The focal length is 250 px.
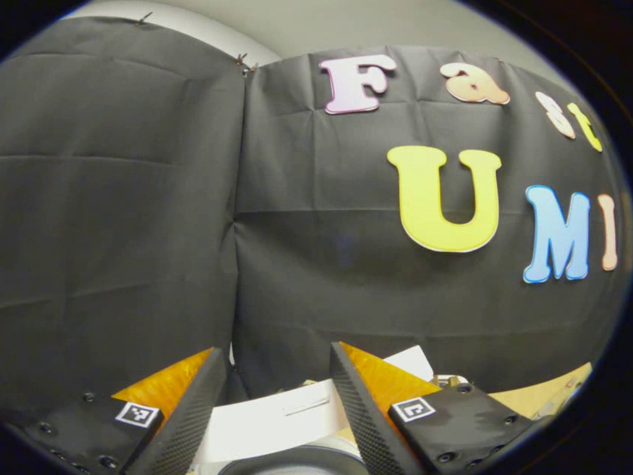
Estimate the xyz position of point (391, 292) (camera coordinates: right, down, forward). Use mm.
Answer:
(180, 142, 532)

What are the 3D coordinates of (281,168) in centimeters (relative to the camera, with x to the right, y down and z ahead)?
(-8.9, -20.8, 61.2)

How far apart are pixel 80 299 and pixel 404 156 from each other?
30.58 inches

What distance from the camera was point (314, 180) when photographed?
0.575 metres

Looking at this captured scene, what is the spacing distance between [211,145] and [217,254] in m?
0.347

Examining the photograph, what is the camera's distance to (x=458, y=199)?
1.571 feet

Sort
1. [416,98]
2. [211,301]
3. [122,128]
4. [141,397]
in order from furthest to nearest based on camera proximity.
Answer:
[211,301]
[416,98]
[122,128]
[141,397]

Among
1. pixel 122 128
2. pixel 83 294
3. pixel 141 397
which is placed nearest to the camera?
pixel 141 397

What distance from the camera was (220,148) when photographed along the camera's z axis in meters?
0.592

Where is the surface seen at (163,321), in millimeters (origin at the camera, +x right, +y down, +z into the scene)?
(-367, 236, 469)

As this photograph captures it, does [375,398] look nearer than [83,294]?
Yes

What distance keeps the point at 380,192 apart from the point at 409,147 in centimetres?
13.9

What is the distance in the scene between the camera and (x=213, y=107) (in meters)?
0.544

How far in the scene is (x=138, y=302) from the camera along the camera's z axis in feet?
1.358

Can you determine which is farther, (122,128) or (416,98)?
(416,98)

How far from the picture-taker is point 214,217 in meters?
0.597

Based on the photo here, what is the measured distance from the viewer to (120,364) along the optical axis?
13.77 inches

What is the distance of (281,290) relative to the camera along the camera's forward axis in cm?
61.1

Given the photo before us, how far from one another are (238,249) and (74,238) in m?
0.445

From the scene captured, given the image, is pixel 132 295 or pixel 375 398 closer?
pixel 375 398

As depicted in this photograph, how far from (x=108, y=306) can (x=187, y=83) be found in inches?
26.64

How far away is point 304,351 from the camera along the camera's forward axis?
1.965 feet

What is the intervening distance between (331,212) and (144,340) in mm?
581
